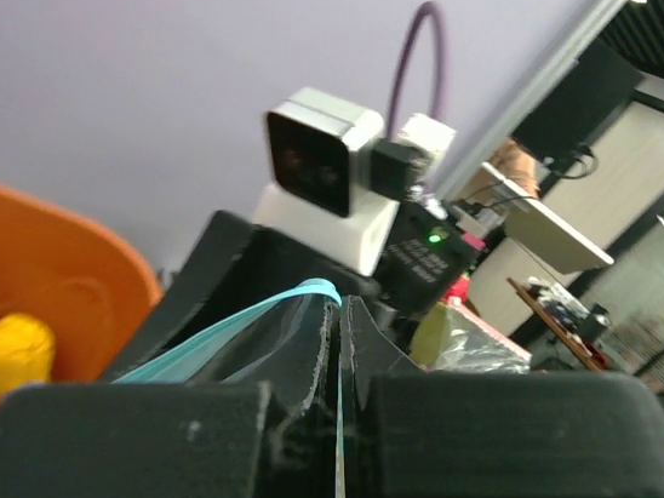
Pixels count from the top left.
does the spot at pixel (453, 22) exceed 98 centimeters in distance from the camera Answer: no
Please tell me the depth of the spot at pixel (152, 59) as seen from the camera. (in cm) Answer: Its depth is about 53.5 centimeters.
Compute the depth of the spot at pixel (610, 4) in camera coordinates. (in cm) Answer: Somewhere near 65.3 centimeters.
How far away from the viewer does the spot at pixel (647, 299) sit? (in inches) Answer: Looks like 146.7 inches.
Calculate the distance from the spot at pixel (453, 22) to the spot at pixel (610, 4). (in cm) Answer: Roughly 24.4 centimeters.
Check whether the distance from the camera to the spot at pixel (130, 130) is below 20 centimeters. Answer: no
